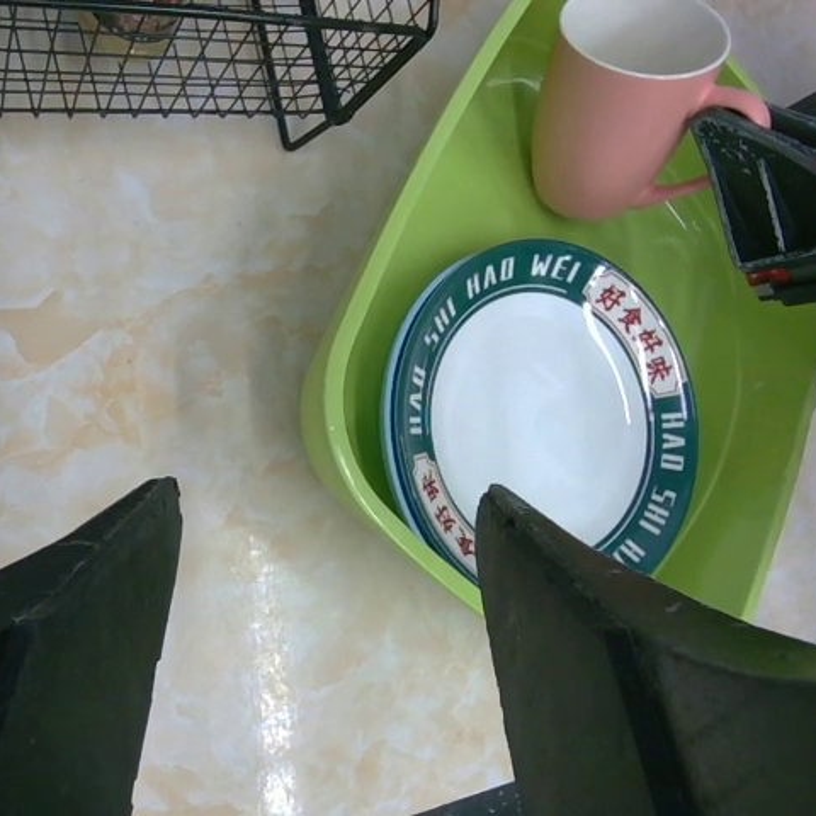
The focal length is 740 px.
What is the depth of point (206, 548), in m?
0.334
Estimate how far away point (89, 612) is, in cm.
9.4
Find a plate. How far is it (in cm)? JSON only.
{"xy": [543, 400], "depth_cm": 41.1}
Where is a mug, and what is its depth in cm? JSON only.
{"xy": [609, 102], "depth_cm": 35.5}
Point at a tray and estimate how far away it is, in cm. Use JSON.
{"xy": [441, 223], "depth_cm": 41.5}
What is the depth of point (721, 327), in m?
0.491
